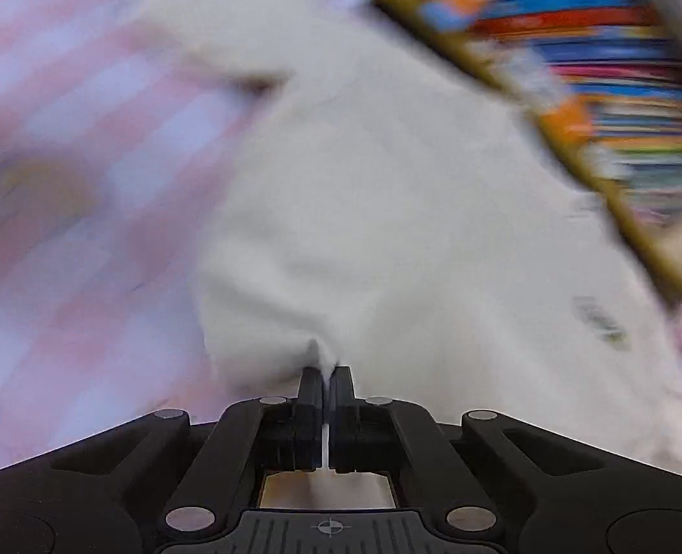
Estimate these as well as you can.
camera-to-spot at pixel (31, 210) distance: 170 millimetres
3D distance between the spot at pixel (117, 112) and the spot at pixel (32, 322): 125 millimetres
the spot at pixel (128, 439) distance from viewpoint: 81 millimetres
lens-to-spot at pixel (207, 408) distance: 172 millimetres
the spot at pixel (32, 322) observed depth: 150 millimetres
